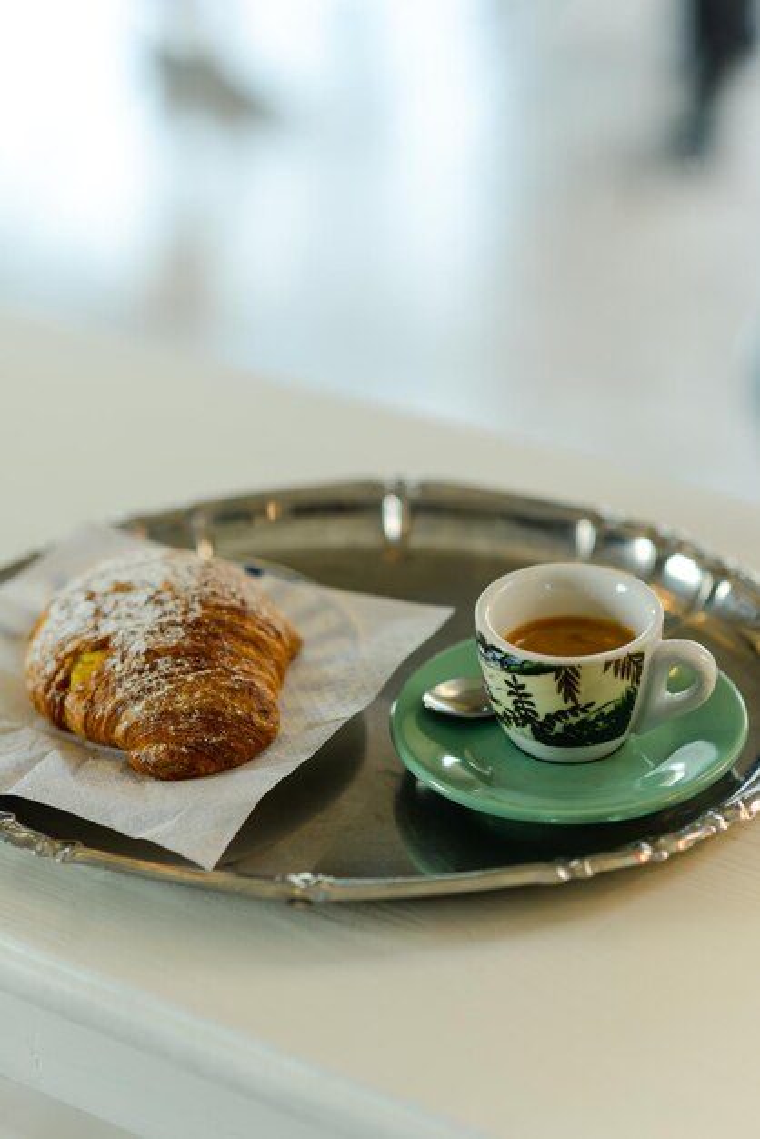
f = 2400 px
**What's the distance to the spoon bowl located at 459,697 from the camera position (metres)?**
0.832 metres

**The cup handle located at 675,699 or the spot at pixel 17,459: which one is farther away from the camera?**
the spot at pixel 17,459

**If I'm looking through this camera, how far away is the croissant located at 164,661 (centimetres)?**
82.4 centimetres

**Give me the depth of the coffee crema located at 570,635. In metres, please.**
0.828 metres

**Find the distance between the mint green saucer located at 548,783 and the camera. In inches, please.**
31.1 inches

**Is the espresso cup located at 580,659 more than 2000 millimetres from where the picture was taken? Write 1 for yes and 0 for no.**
0

